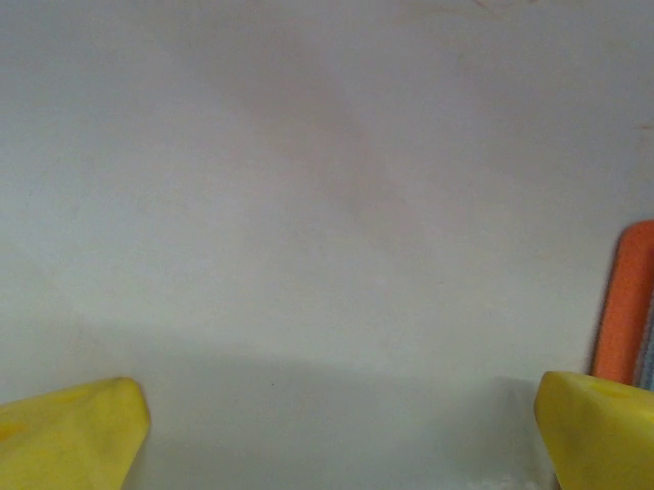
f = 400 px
What's the camera depth reading for the surface at (483, 227)?
3.8 in
I want to know how far the surface at (310, 278) is from the camera.
3.7 in
Range to the surface at (479, 197)?
3.8 in
Depth reading at the surface at (419, 124)?
3.7 in
Is the separation between the surface at (320, 121) and the camera under 2.5 in? Reply YES or NO.
NO
Could you estimate how far the surface at (114, 103) is from the camera?
3.6 in
Can you tell how far the surface at (363, 70) is from the camera?
3.7 in
